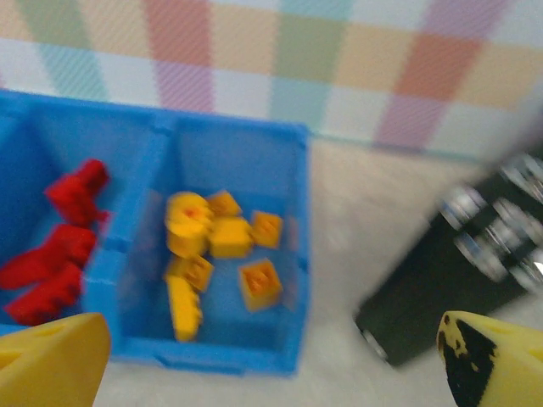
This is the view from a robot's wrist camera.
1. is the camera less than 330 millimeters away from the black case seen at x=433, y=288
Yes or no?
Yes.
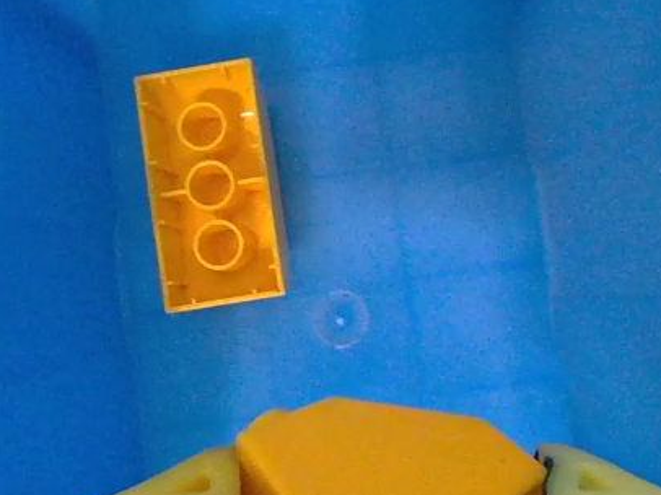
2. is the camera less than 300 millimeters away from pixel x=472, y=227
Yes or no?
Yes.
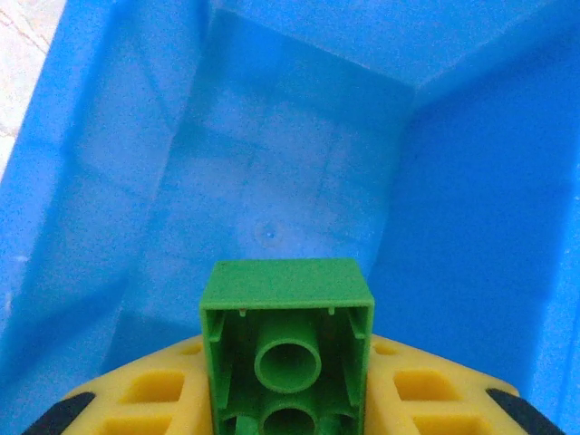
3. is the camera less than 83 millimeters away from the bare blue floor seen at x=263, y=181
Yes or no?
No.
